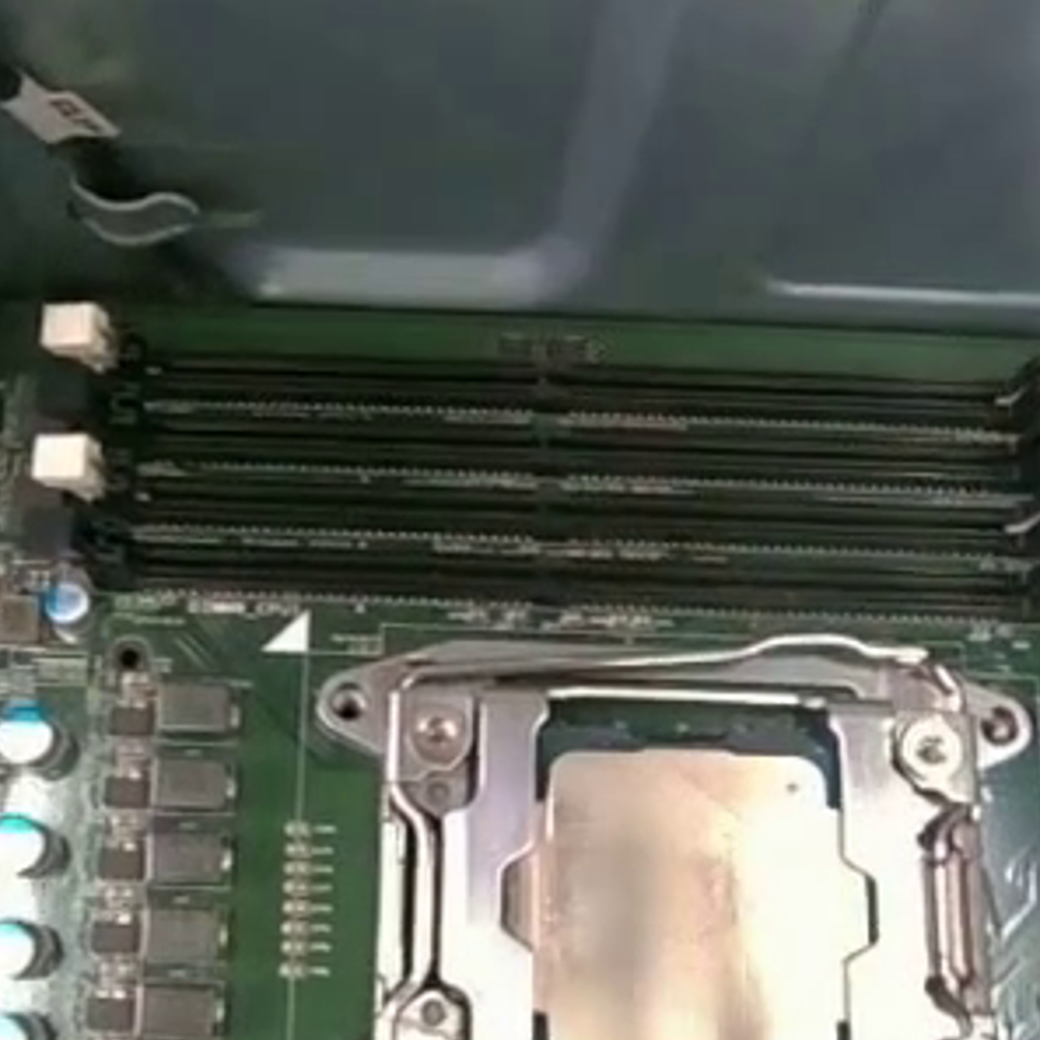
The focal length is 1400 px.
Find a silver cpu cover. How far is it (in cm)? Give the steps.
Location: (712, 922)
Edge pixels: (379, 922), (985, 910)
Apparent size = √((985 − 379)² + (922 − 910)²) = 606 px
Real size ≈ 8.3 cm
Distance from the camera = focal length × real size ÷ apparent size = 1400 × 8.3 ÷ 606 = 19.2 cm
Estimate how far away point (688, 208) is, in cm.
19.0
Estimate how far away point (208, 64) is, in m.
0.168
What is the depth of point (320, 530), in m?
0.206
